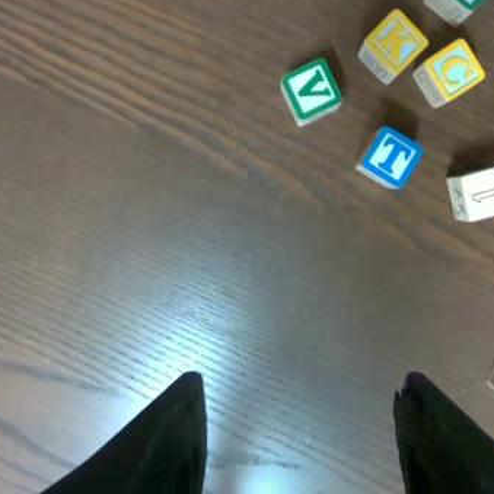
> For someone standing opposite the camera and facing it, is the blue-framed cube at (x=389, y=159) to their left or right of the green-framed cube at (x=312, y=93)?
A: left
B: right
A
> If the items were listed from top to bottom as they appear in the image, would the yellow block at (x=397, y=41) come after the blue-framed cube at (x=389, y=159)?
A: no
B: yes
A
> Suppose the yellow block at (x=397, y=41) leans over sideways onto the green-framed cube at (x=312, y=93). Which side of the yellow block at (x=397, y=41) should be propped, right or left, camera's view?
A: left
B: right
A
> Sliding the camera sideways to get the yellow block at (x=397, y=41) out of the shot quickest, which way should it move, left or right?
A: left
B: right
A
